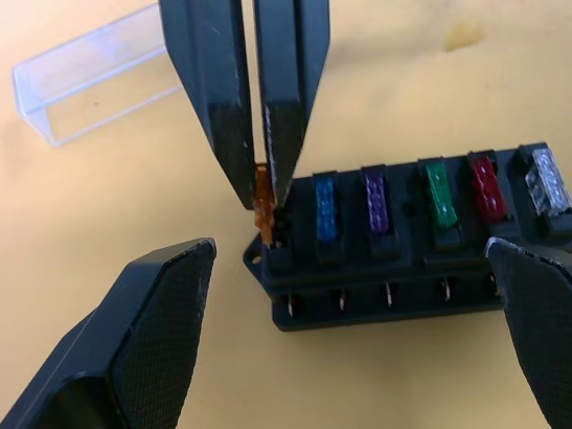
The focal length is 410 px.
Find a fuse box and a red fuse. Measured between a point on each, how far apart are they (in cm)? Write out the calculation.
Fuse box: at (376, 243), depth ≈ 11.3 cm
Red fuse: at (485, 183), depth ≈ 11.4 cm
Offset in the image plane ≈ 3.4 cm
Depth offset = 11.4 - 11.3 = 0.1 cm
Distance = sqrt(offset in the image plane^2 + depth offset^2) = sqrt(3.4^2 + 0.1^2) = 3.4 cm
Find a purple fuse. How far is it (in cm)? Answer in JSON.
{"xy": [379, 219], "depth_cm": 11.4}
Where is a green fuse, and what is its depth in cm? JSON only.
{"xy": [441, 198], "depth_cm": 11.3}
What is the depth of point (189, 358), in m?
0.09
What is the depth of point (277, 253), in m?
0.12
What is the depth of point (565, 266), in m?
0.07
